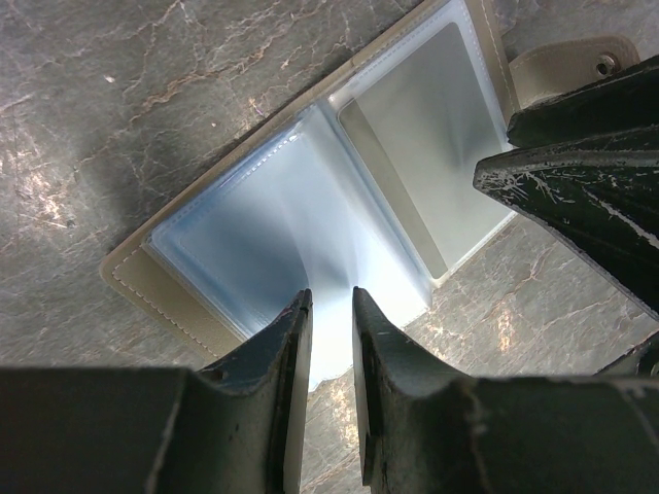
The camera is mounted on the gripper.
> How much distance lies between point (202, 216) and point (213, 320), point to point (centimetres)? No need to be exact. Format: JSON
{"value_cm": 4}
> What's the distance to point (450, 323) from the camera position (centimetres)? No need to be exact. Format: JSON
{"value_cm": 20}
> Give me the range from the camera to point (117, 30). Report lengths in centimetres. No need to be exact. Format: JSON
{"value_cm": 11}
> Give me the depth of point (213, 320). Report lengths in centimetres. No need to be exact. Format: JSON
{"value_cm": 14}
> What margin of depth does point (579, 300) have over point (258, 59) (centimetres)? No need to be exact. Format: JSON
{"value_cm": 13}
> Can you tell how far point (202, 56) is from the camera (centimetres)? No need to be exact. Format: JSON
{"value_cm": 12}
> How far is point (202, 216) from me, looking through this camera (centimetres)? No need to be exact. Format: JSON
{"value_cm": 13}
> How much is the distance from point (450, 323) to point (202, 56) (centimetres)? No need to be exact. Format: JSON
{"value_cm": 16}
